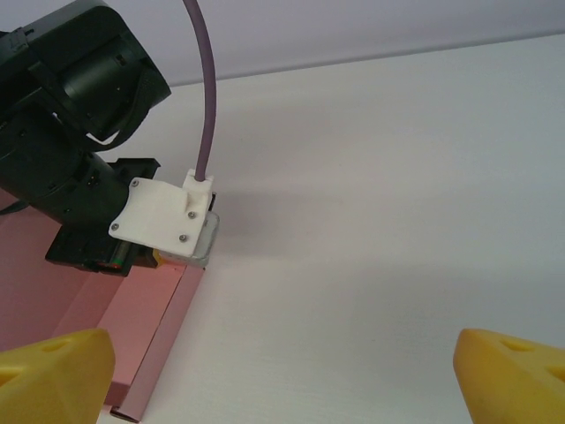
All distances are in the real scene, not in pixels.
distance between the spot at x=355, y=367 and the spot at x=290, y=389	0.05 m
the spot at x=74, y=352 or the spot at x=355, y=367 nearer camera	the spot at x=74, y=352
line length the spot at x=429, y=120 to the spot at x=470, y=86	0.08 m
